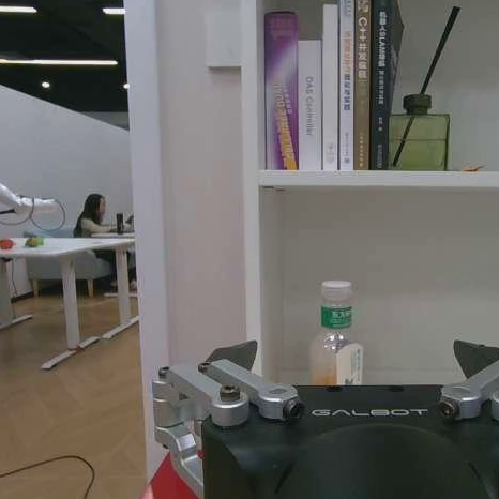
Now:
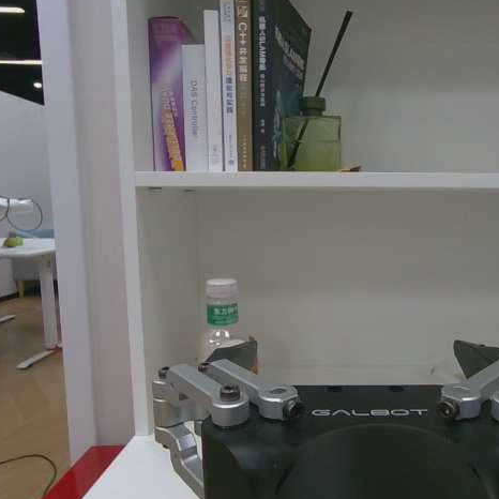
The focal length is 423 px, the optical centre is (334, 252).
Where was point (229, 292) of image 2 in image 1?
[345, 295]
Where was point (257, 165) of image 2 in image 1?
[373, 164]
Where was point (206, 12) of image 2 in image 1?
[325, 6]
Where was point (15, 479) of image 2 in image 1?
[54, 480]
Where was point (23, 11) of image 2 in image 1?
[35, 11]
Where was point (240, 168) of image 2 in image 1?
[356, 167]
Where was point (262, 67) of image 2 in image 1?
[382, 64]
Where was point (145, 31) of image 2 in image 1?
[262, 26]
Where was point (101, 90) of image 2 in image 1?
[185, 87]
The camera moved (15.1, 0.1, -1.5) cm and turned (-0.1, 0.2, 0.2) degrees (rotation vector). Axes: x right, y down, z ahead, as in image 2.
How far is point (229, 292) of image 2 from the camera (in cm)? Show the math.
Same point in image 1: (345, 295)
Lens distortion: small
Without the rotation = (345, 295) rotated by (0.1, -0.2, -0.2) degrees = (344, 294)
Disparity in x = 344 − 229 = 115 px
Pixels from centre = 344 − 334 = 10 px
Depth = (focal length × move right − pixels from centre × move ahead) / disparity = (423 × 15.1 − 10 × (-1.5)) / 115 = (6387.3 − (-15)) / 115 = 6402.3 / 115 = 55.7 cm
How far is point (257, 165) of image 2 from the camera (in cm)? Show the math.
Same point in image 1: (373, 164)
Lens distortion: small
Without the rotation = (373, 164) rotated by (0.1, -0.2, -0.2) degrees = (371, 163)
Disparity in x = 371 − 257 = 114 px
Pixels from centre = 371 − 334 = 37 px
Depth = (focal length × move right − pixels from centre × move ahead) / disparity = (423 × 15.1 − 37 × (-1.5)) / 114 = (6387.3 − (-55.5)) / 114 = 6442.8 / 114 = 56.5 cm
